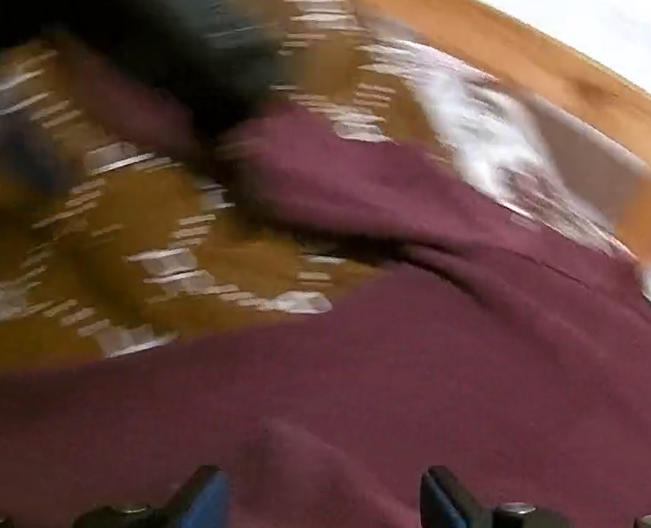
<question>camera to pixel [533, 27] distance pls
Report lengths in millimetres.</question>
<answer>Looks like 554 millimetres.</answer>
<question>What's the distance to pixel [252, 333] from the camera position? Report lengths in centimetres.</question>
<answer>Estimated at 29 centimetres.</answer>
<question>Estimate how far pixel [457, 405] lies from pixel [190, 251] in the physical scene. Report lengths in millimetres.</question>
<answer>I'd say 155 millimetres.</answer>
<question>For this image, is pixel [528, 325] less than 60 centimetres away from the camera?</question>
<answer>yep</answer>
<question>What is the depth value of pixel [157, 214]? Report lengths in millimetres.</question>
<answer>I'd say 342 millimetres.</answer>
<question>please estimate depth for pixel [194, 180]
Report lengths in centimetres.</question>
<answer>It's about 37 centimetres away.</answer>
